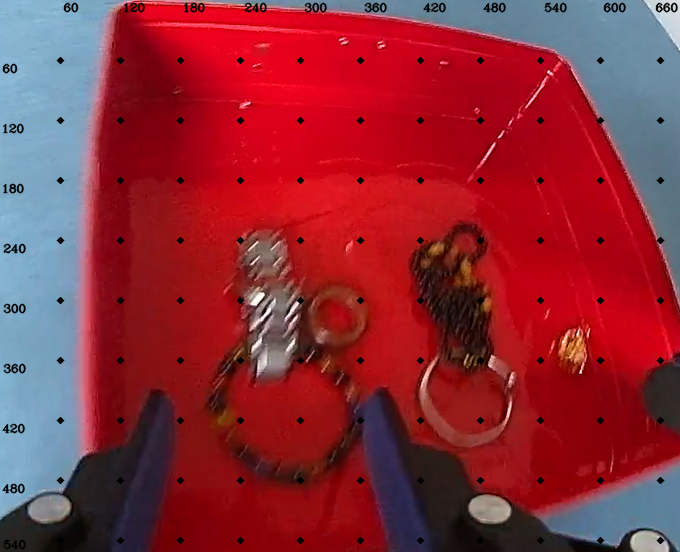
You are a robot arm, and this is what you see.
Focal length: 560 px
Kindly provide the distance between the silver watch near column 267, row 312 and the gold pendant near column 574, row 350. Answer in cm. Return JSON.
{"answer_cm": 15.6}
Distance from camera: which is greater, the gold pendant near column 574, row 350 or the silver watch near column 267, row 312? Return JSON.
{"answer": "gold pendant"}
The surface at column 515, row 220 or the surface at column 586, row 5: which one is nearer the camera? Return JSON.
{"answer": "surface at column 515, row 220"}
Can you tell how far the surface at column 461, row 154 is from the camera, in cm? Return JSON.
{"answer_cm": 30.4}
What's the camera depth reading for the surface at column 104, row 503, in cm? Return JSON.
{"answer_cm": 7.6}
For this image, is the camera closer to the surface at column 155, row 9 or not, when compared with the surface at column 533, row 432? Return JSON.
{"answer": true}
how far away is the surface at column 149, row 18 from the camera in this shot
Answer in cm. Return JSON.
{"answer_cm": 20.9}
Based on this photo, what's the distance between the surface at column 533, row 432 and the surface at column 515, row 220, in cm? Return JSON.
{"answer_cm": 11.5}
